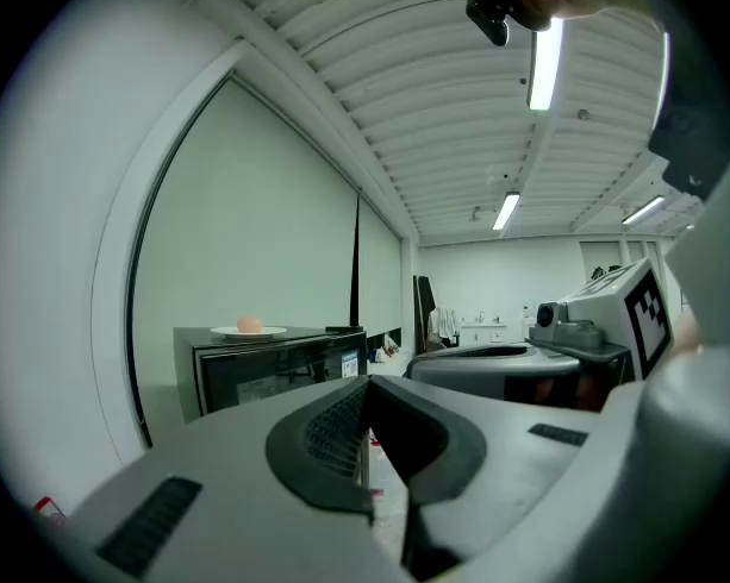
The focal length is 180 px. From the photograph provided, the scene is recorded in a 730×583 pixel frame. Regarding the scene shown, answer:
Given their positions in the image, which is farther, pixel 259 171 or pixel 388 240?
pixel 388 240

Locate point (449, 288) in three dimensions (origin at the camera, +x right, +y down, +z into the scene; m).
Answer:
(2.000, -0.066, 4.010)

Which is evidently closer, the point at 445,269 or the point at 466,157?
the point at 466,157

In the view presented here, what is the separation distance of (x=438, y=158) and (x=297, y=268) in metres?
2.124

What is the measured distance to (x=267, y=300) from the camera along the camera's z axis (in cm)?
101.6

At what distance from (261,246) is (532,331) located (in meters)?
4.022

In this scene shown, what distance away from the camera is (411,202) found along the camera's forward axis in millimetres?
2865

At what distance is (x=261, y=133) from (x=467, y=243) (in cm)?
447.8

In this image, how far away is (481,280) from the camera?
12.141ft

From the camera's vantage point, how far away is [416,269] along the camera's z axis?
387.2 cm

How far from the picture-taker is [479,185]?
2196mm

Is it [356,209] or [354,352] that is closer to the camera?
[354,352]

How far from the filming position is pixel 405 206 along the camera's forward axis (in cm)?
298.5

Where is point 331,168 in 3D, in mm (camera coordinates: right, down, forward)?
(-346, -1259, 1603)

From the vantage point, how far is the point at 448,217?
3287 mm

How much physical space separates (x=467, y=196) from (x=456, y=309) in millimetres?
2451

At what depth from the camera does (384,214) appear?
273.3cm
